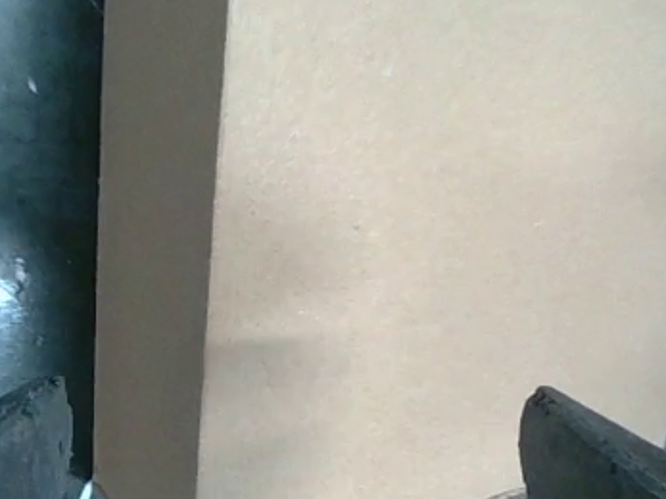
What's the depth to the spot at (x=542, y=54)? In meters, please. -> The camera is 0.199 m from the spot at (x=542, y=54).
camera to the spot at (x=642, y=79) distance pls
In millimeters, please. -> 224 mm, roughly.
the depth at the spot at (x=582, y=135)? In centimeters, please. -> Somewhere near 21.4 cm.
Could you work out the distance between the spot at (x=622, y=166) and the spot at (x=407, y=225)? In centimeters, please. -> That's roughly 7.7 cm.
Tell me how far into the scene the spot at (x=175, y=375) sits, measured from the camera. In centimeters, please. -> It's 17.3 cm away.
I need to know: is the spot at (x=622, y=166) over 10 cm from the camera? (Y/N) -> Y.
